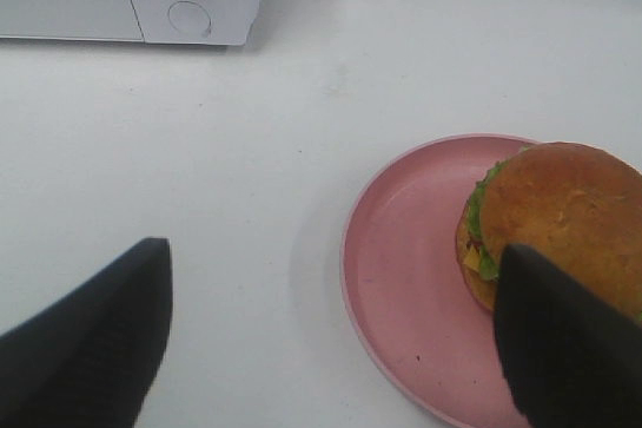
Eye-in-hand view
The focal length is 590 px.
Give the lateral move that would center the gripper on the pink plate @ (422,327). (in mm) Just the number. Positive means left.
-52
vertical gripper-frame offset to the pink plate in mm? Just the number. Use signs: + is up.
-158
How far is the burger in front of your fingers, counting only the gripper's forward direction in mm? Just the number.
152
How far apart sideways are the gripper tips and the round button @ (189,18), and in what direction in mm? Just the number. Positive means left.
+121
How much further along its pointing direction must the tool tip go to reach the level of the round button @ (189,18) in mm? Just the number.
410
